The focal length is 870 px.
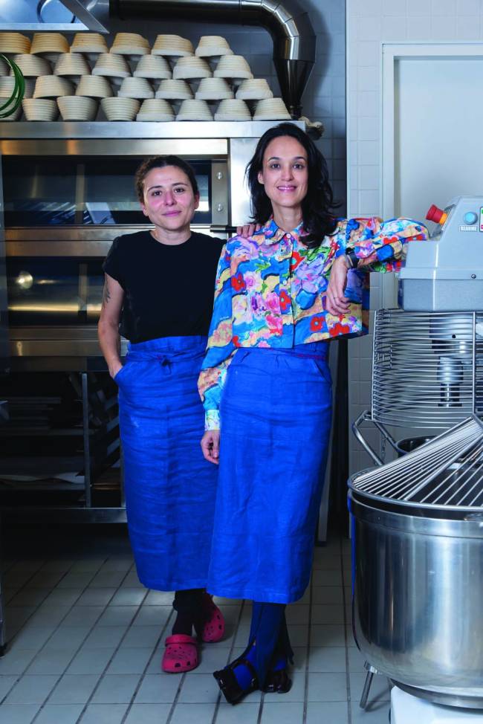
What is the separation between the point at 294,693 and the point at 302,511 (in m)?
0.52

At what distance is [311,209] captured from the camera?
2.26m

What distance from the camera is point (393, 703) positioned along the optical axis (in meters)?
1.60

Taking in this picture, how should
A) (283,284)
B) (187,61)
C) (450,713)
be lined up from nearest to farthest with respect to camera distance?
(450,713), (283,284), (187,61)

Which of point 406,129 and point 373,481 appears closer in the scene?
point 373,481

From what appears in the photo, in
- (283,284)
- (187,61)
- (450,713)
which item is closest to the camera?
(450,713)

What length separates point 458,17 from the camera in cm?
362

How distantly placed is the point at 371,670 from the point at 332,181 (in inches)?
103

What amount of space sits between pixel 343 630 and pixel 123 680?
73cm

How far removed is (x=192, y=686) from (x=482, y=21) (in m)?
2.85

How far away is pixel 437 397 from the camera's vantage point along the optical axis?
1705mm

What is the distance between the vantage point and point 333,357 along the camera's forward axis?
3.66m

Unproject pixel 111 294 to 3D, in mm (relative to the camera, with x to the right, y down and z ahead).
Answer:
(-396, -205, 2654)

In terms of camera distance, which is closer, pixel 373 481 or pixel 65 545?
pixel 373 481

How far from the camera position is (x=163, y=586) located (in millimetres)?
2596

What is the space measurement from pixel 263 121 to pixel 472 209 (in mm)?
2017

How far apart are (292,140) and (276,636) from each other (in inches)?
51.7

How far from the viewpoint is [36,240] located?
3.56 m

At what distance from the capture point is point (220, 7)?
12.2 ft

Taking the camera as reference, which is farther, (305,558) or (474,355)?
(305,558)

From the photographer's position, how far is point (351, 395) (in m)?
3.71

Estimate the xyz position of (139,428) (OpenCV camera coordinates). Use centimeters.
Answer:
(-30, 20, 256)

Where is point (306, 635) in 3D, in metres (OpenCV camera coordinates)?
(0.21, 0.87, 2.76)
